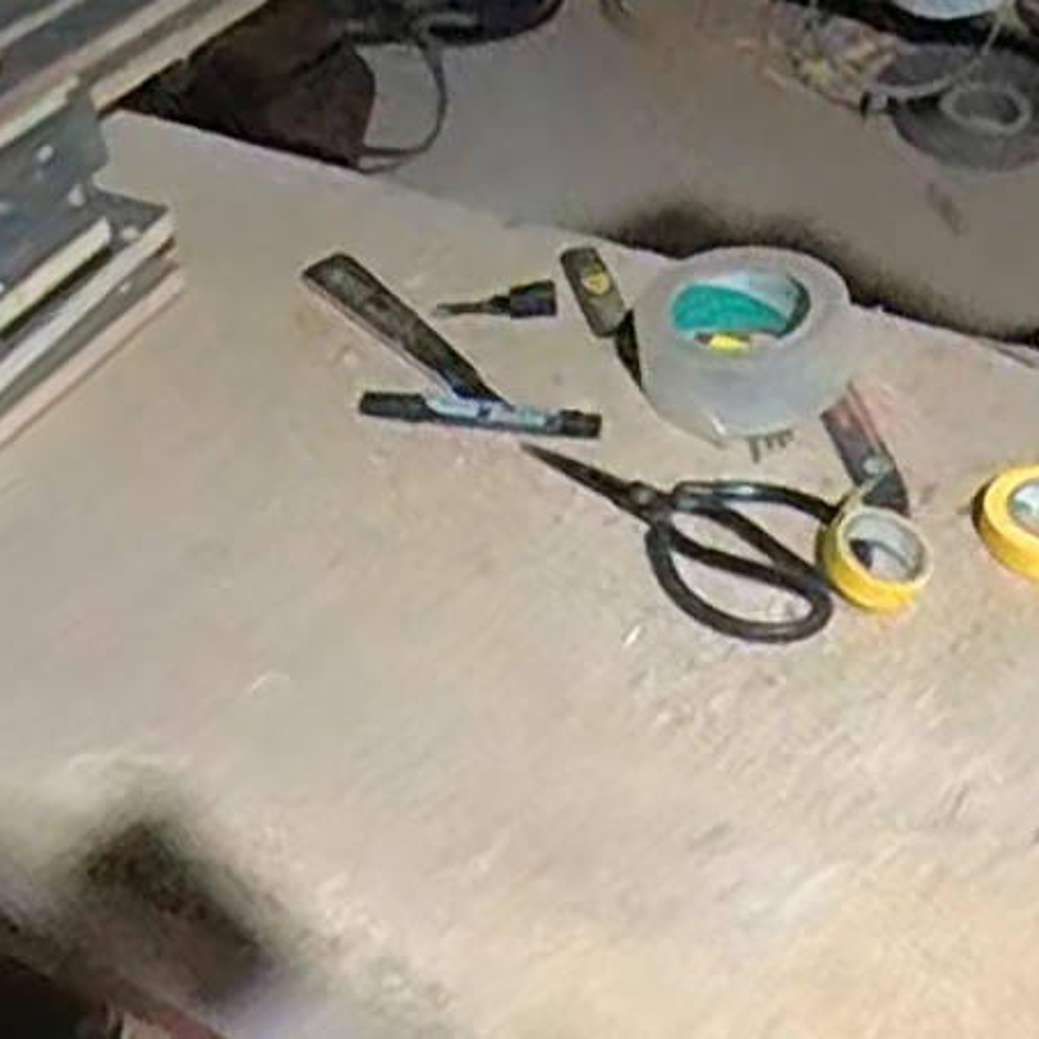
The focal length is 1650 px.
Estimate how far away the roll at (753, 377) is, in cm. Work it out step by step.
Edges: (633, 337), (861, 337)
True size across the line of sight: about 12.4 cm
Size in pixels = 861 - 633 = 228 px
Distance from the camera = focal length * true size / size in pixels = 1650 * 12.4 / 228 = 89.7 cm
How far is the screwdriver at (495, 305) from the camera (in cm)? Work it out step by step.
Edges: (436, 306), (557, 297)
True size across the line of sight: about 7.1 cm
Size in pixels = sqrt((557 - 436)^2 + (306 - 297)^2) = 121 px
Distance from the camera = focal length * true size / size in pixels = 1650 * 7.1 / 121 = 96.8 cm
